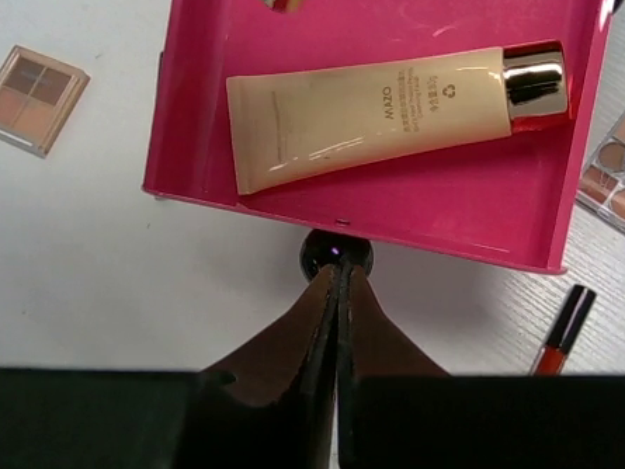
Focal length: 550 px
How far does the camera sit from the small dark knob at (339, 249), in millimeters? 219
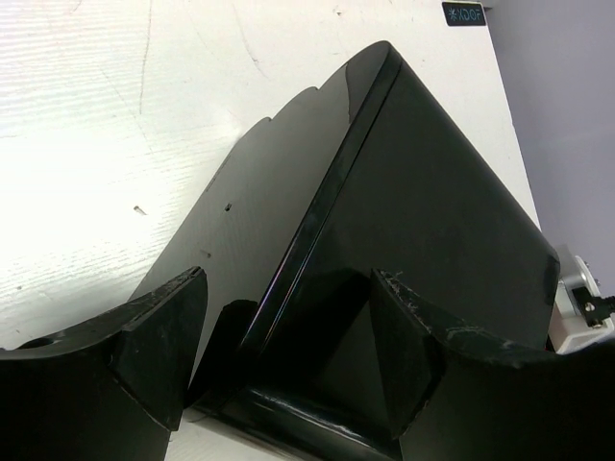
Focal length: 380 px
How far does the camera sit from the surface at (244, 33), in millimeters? 340
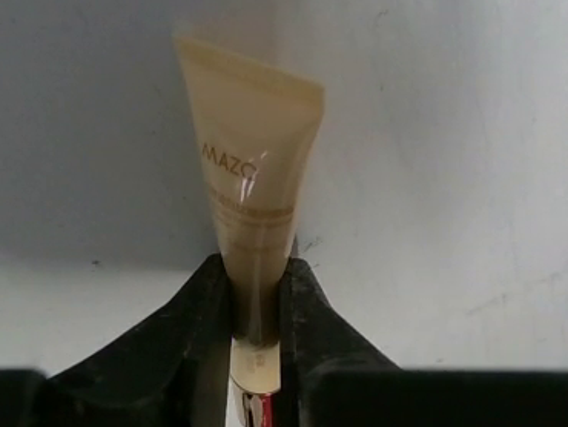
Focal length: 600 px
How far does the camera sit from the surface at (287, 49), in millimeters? 108
